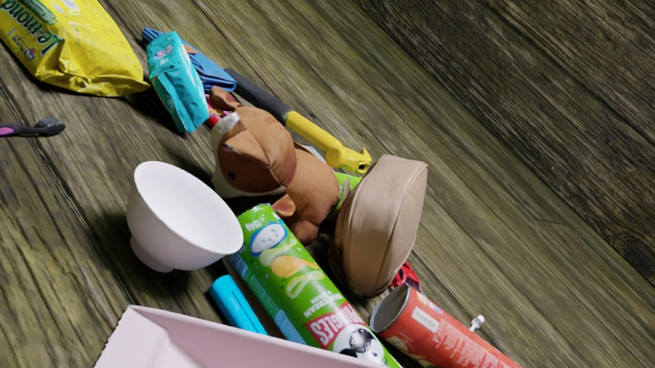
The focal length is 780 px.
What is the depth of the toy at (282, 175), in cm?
92.0
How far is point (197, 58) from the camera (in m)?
1.15
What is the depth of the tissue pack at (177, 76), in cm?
100.8
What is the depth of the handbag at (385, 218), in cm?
98.2
